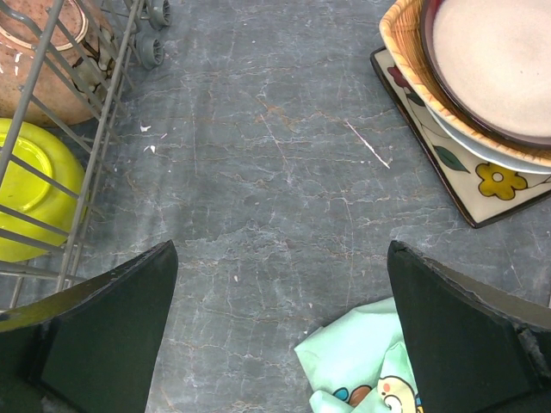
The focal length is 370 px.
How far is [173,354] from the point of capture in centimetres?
32.8

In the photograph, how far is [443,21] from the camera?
12.99 inches

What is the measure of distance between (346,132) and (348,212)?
87mm

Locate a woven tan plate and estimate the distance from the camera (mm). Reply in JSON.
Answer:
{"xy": [405, 39], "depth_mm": 318}

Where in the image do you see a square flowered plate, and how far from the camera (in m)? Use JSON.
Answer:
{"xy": [482, 186], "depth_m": 0.355}

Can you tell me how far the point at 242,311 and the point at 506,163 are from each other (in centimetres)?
26.8

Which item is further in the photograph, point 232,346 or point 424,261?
point 232,346

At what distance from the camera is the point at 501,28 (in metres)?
0.334

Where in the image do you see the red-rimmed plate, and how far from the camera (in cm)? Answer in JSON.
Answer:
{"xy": [529, 64], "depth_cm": 32.5}

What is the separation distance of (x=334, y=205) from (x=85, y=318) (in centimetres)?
30.0

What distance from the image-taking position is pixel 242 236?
357mm

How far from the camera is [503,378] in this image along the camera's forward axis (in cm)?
7.0

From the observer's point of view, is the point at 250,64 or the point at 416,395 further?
the point at 250,64

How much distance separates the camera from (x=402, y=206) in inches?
14.28

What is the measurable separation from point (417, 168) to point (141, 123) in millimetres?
289

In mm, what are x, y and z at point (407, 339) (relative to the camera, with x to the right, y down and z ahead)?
(45, 46, 126)

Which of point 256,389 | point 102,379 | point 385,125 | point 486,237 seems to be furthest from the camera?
point 385,125

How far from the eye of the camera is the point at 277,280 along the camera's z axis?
345 mm

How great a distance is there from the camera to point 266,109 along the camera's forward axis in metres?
0.394

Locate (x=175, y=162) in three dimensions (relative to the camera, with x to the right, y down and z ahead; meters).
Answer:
(-0.101, -0.045, 0.379)
